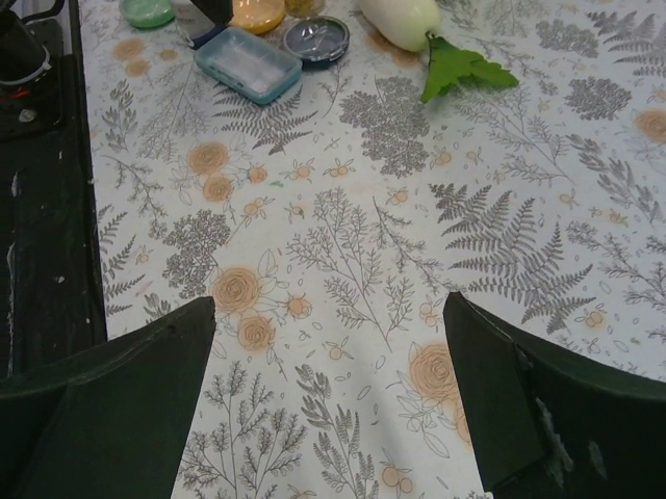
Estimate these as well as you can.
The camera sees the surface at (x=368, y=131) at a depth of 39.9 cm.
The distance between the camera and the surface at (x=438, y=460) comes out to 26.7 cm.
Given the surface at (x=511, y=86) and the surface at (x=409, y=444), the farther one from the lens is the surface at (x=511, y=86).
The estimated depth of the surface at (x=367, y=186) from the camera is 37.0 cm.
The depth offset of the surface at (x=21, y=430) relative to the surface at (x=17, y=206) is -33.5 cm.
